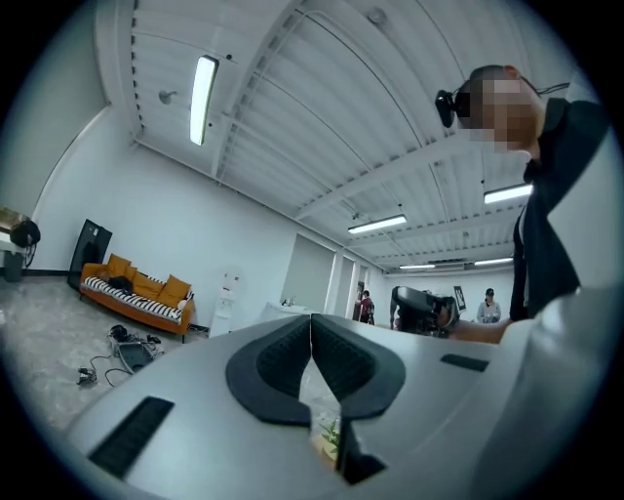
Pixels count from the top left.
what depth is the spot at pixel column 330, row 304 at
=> Close to 3.97m.
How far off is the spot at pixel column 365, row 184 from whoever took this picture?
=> Its depth is about 1.90m.
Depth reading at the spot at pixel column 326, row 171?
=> That's 2.07m.
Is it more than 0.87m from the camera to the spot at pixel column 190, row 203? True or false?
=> true
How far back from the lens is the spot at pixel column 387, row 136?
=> Maybe 1.30m.
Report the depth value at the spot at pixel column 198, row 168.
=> Close to 2.15m.
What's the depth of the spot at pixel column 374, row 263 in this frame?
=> 5.15m.
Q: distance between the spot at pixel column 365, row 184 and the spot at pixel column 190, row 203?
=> Best guess: 2.96m.
